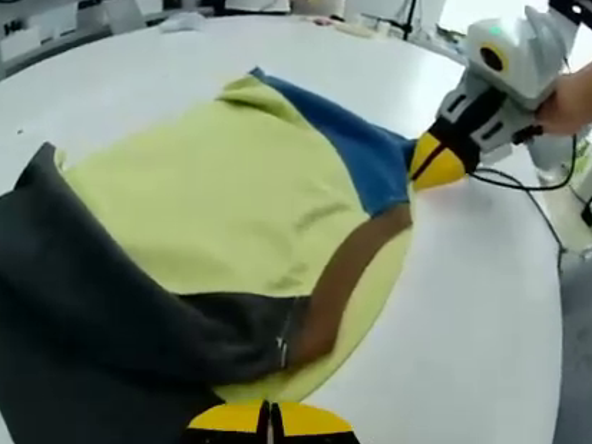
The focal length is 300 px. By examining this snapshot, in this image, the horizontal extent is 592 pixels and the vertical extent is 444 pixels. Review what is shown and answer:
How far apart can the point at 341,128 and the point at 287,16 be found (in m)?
1.459

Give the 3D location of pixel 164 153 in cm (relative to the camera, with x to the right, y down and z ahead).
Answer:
(-10.2, -5.6, 21.9)

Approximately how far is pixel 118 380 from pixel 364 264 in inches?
5.81

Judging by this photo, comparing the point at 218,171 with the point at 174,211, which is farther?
the point at 218,171

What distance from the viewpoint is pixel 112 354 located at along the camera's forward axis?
0.106m

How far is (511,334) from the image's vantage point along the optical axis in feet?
0.534

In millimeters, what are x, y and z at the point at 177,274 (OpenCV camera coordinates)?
(-60, 25, 143)

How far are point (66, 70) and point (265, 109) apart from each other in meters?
0.510

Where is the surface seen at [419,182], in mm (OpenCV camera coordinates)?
(107, -37, 250)

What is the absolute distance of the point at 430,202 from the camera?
247 millimetres

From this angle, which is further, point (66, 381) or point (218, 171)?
point (218, 171)

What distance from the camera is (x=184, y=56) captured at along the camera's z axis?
48.1cm

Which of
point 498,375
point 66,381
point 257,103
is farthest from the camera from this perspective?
point 257,103

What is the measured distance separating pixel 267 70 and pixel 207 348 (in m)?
0.438

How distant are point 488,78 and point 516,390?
246mm

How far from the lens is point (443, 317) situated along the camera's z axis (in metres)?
0.163

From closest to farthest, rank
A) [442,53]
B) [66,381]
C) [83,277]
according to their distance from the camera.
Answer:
1. [66,381]
2. [83,277]
3. [442,53]

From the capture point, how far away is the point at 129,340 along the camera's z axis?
110mm

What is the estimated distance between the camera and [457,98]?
24.1 centimetres

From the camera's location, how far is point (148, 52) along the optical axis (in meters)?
0.510

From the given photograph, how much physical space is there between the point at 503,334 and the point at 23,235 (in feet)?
1.016

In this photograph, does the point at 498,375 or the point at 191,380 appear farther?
the point at 498,375

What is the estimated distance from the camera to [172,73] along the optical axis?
0.395 metres
